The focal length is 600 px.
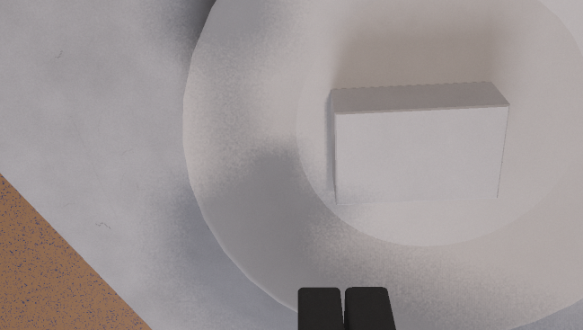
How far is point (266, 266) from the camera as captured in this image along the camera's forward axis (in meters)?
0.32

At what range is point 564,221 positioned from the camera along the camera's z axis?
0.32 metres

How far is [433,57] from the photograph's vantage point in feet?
0.94

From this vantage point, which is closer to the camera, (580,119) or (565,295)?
(580,119)

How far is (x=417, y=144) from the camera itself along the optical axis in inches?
10.82

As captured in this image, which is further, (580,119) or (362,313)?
(580,119)

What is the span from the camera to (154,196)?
1.074 ft

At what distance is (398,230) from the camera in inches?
13.12

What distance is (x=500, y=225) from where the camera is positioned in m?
0.33

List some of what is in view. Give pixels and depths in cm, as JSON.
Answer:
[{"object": "plate", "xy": [438, 29], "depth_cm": 28.0}]

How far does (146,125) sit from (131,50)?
0.04m

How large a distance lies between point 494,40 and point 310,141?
0.329 feet

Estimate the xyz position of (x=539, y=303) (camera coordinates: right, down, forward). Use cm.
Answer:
(13.9, 7.7, 33.5)

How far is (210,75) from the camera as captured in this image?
27.3 cm

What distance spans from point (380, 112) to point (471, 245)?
115 mm

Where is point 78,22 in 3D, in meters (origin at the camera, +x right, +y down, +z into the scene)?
(-0.100, -0.067, 0.282)

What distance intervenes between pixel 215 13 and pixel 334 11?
0.06 meters
